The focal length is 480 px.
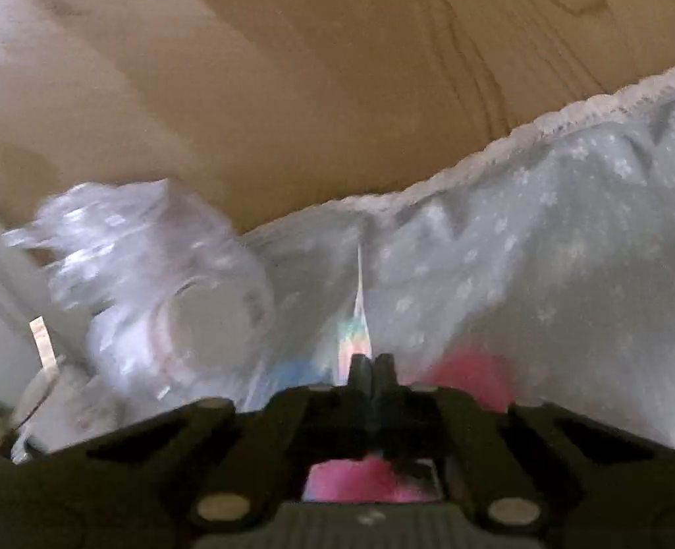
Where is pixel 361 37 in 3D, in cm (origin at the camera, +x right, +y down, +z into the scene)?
(1.5, -16.6, 31.8)

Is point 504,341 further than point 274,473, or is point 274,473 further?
point 504,341

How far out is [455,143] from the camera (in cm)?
36.4

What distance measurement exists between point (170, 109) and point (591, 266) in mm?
348

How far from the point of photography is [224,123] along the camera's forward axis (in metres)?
0.395

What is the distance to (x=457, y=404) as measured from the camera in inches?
3.63

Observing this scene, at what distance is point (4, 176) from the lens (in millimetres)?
504

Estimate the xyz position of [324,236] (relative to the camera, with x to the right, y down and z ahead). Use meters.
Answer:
(-0.011, -0.032, 0.417)

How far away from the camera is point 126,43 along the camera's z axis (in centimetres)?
34.4

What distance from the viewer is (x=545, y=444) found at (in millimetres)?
71

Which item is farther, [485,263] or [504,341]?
[485,263]

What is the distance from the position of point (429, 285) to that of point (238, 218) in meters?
0.238

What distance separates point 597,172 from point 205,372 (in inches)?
12.28

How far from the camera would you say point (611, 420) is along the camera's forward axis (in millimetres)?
170

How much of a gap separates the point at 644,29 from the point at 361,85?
216 mm

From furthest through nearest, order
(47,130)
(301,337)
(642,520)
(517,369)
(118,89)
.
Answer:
(47,130) → (118,89) → (301,337) → (517,369) → (642,520)

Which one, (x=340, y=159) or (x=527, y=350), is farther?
(x=340, y=159)

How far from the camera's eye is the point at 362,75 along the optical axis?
1.118 ft

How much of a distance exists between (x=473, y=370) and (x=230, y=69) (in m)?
0.282

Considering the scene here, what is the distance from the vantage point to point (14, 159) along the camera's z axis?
0.478 metres

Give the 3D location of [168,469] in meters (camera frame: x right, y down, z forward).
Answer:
(-0.025, 0.029, 0.066)

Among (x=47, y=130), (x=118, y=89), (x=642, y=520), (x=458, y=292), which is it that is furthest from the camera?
(x=47, y=130)

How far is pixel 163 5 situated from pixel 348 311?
0.878 feet
